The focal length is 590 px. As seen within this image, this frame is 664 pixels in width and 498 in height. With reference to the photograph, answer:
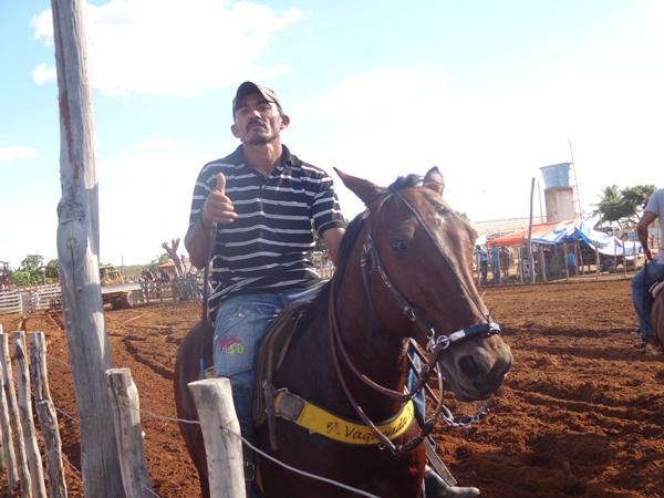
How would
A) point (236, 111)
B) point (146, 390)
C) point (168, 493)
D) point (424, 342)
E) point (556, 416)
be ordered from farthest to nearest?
point (146, 390), point (556, 416), point (168, 493), point (236, 111), point (424, 342)

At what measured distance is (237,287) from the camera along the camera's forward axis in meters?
3.54

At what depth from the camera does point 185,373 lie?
4203 mm

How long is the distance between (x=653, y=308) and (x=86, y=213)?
600 centimetres

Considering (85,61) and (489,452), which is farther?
(489,452)

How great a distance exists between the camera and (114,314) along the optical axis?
3005cm

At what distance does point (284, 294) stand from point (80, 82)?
1.76m

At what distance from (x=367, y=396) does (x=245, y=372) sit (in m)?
0.68

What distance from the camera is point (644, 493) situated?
491 centimetres

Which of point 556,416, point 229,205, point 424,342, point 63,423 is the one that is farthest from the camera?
point 63,423

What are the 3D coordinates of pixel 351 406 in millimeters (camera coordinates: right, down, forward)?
(94, 768, 2889)

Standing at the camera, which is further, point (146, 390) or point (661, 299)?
point (146, 390)

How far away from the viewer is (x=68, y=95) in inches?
138

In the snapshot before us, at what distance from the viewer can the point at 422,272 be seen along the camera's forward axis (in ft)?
8.07

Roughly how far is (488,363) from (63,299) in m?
2.54

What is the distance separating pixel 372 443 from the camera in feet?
9.35

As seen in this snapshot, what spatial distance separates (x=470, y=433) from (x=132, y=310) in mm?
29255

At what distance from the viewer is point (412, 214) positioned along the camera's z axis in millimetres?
2586

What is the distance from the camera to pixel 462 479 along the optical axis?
18.6ft

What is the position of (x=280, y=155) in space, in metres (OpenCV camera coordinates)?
(-0.33, -0.60, 3.78)

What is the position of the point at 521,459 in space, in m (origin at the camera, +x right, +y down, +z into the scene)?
(1.90, 2.11, 5.94)

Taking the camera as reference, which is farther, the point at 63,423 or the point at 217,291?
the point at 63,423

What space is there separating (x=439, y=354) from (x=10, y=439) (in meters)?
5.75
